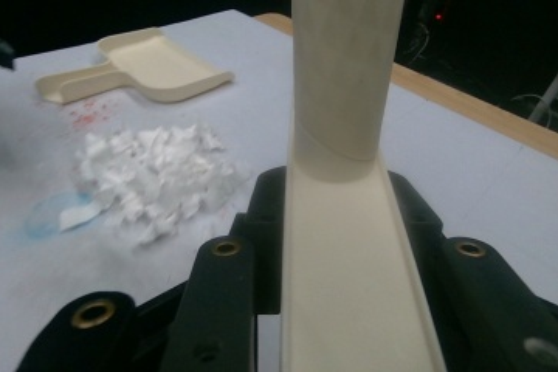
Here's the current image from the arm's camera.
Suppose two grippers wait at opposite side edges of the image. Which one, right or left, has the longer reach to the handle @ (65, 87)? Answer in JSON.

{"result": "right"}

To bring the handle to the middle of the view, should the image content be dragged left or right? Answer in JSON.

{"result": "right"}

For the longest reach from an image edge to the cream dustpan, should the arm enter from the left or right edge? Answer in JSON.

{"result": "right"}

